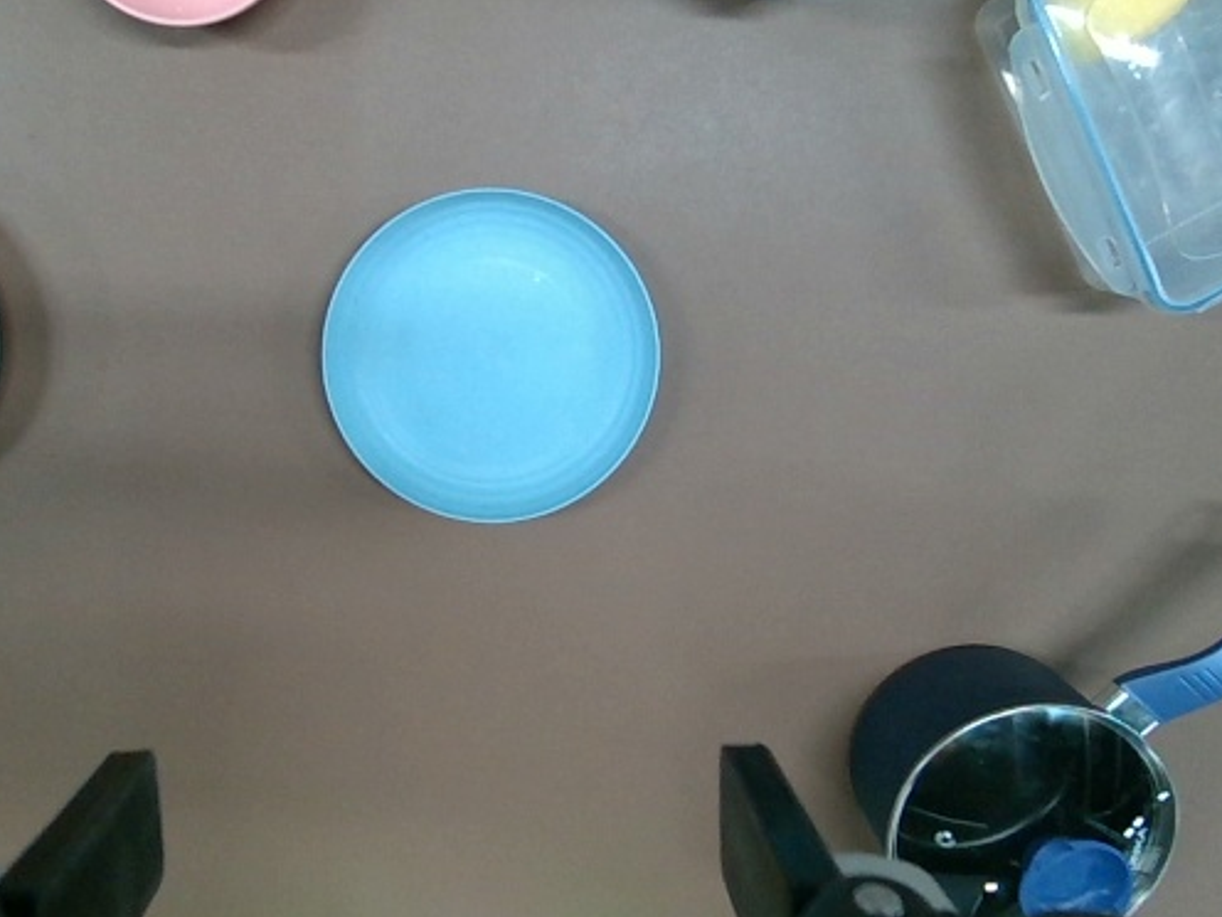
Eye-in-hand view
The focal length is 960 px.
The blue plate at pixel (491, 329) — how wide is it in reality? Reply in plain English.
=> The span of the blue plate at pixel (491, 329) from edge to edge is 198 mm.
